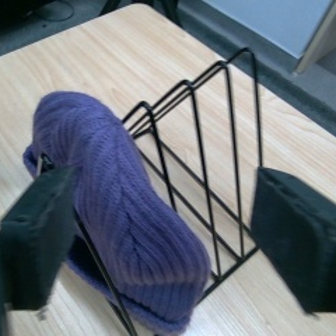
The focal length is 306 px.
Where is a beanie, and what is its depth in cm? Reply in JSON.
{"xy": [121, 203], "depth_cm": 15.1}
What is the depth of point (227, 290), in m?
0.287
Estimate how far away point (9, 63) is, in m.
0.454
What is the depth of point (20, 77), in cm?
43.7
